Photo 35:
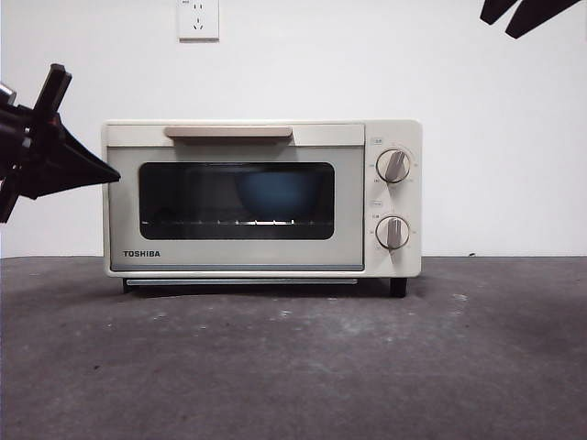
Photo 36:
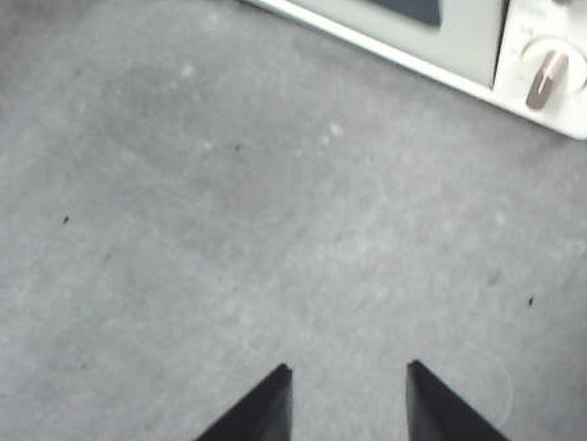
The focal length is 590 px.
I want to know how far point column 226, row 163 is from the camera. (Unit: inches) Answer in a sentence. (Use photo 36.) The distance from the camera to point column 226, row 163 is 16.2 inches.
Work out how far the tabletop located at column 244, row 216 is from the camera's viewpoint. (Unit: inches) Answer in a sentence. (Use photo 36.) The distance between the lens and the tabletop located at column 244, row 216 is 15.4 inches.
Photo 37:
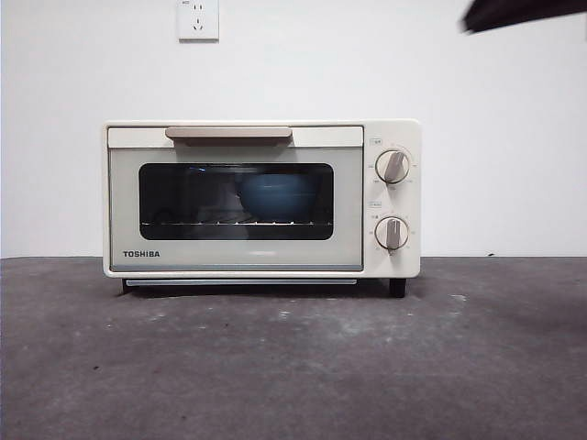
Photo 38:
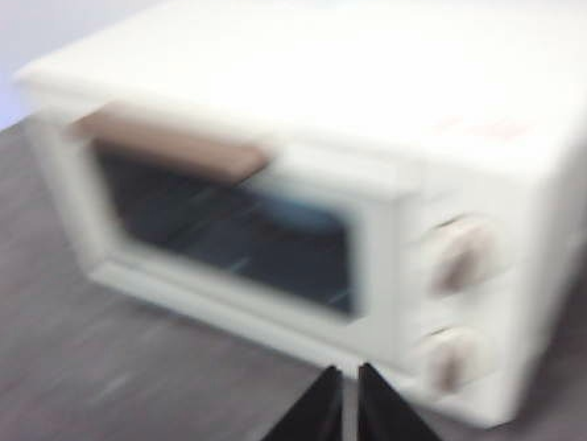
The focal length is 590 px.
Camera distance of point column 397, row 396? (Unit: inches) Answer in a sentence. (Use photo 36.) Point column 397, row 396 has a depth from the camera of 12.8 inches.
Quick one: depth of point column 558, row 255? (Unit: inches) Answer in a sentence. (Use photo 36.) The picture puts point column 558, row 255 at a depth of 13.5 inches.
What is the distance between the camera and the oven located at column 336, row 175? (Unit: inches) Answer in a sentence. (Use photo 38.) The distance from the camera to the oven located at column 336, row 175 is 12.2 inches.
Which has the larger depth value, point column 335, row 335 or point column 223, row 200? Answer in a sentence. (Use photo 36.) When point column 335, row 335 and point column 223, row 200 are compared by camera distance, the farther is point column 223, row 200.
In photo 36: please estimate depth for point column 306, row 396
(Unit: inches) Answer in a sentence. The camera sees point column 306, row 396 at a depth of 13.2 inches.
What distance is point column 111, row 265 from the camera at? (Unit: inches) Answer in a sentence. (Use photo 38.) Relative to the camera, point column 111, row 265 sits at a depth of 19.7 inches.
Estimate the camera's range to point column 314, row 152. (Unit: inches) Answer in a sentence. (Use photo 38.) The distance between the camera and point column 314, row 152 comes out to 12.3 inches.
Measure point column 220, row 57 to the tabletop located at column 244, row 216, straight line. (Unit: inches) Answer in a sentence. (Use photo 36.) The real-world distance between point column 220, row 57 and the tabletop located at column 244, row 216 is approximately 5.3 inches.
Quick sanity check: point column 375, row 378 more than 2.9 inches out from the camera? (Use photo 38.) Yes
